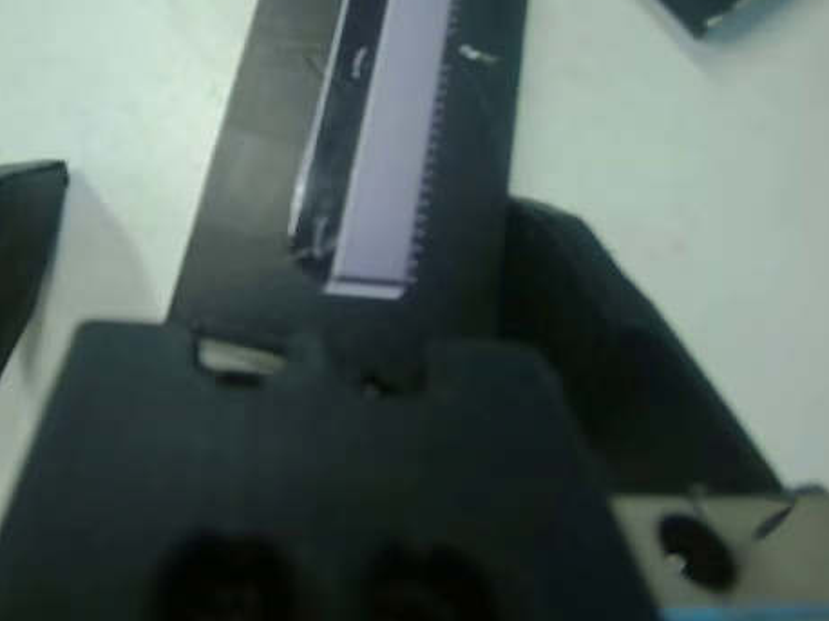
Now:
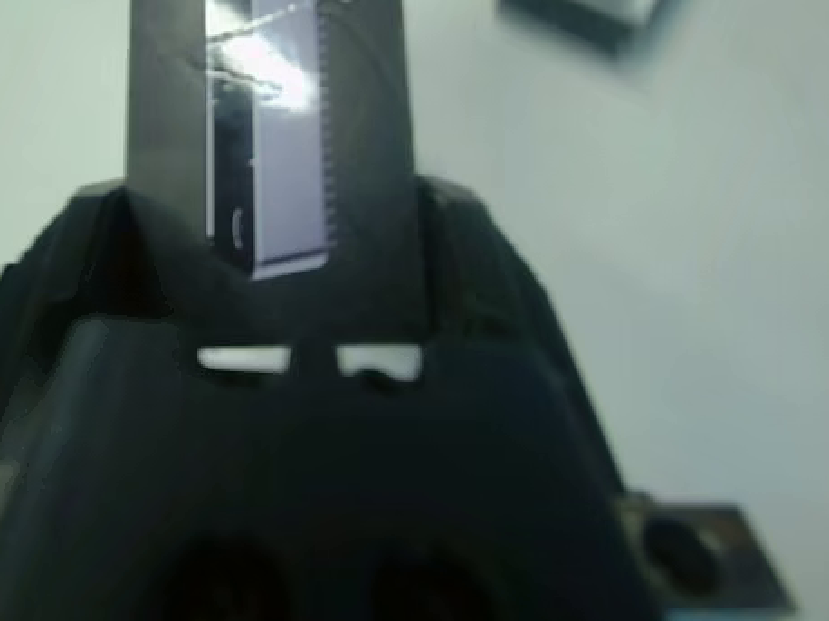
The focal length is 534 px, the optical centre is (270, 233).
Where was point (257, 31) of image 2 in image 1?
moved
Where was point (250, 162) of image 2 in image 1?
moved
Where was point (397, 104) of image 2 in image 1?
moved
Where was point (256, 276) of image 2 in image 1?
moved
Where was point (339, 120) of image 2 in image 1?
moved
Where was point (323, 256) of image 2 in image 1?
moved
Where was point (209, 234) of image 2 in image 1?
moved
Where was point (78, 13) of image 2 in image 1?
out of view
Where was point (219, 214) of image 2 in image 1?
moved
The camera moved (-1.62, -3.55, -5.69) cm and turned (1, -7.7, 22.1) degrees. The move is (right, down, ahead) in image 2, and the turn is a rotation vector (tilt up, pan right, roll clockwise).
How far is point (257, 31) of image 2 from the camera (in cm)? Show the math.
Same point in image 1: it moved, so can't triangulate
Depth by eye ≈ 10.4 cm
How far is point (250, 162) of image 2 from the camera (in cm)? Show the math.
Same point in image 1: it moved, so can't triangulate
Depth by eye ≈ 10.0 cm
